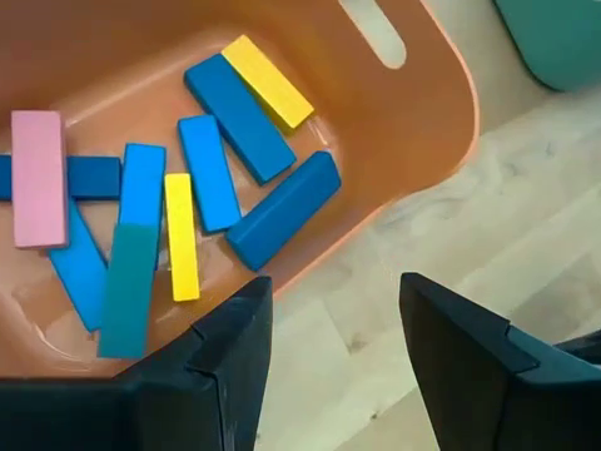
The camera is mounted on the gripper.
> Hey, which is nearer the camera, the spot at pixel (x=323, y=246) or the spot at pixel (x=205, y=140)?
the spot at pixel (x=323, y=246)
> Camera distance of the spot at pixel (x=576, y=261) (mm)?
366 mm
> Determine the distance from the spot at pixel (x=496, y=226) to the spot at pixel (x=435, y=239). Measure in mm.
64 mm
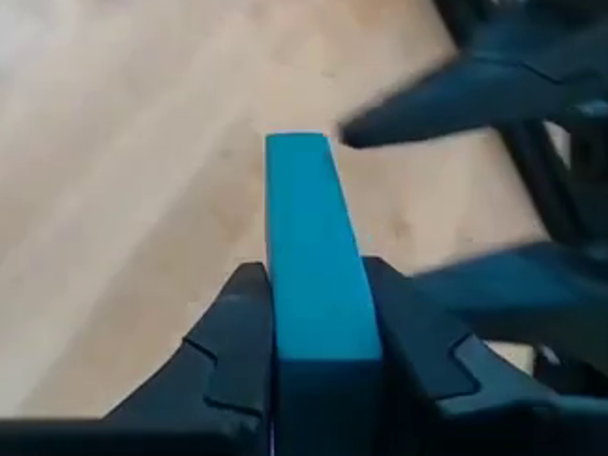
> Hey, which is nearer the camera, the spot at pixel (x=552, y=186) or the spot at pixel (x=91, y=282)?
the spot at pixel (x=91, y=282)
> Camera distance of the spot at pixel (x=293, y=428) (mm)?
79 mm
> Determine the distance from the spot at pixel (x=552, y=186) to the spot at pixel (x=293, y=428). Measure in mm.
677 mm
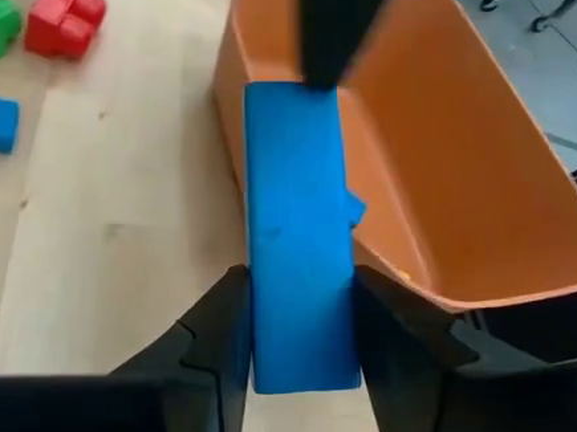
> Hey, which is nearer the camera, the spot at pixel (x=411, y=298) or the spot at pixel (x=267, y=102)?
the spot at pixel (x=411, y=298)
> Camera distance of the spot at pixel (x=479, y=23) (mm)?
2783 mm
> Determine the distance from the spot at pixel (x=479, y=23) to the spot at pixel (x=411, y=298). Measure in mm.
3193 mm
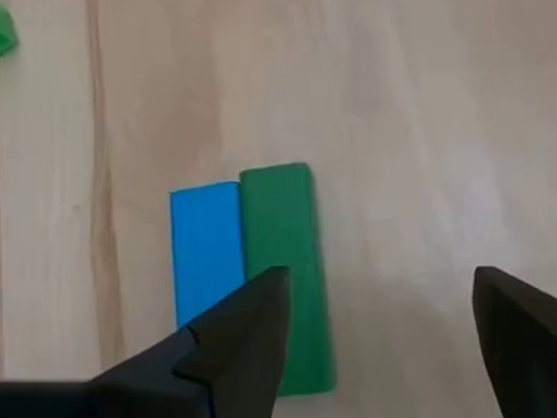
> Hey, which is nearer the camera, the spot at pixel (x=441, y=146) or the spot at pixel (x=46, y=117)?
the spot at pixel (x=441, y=146)
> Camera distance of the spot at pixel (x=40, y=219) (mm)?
197 mm
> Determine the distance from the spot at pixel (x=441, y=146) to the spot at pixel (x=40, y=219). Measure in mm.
154 mm
